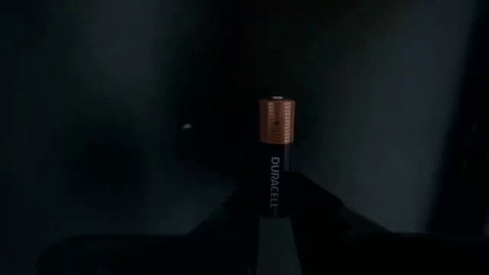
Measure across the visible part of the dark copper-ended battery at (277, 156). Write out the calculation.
True span ≈ 1.3 cm
Opposite edges: (258, 156), (291, 157)
Span in pixels = √((291 - 258)² + (157 - 156)²) = 33 px
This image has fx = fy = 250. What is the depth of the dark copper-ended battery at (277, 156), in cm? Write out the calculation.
Distance from the camera = focal length · true span / span in pixels = 250 · 1.3 / 33 = 9.8 cm
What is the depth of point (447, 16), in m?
0.11
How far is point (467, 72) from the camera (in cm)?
12.3
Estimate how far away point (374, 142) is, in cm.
12.6
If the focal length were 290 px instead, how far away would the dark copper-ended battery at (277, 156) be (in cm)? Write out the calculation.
Distance from the camera = focal length · true span / span in pixels = 290 · 1.3 / 33 = 11.4 cm
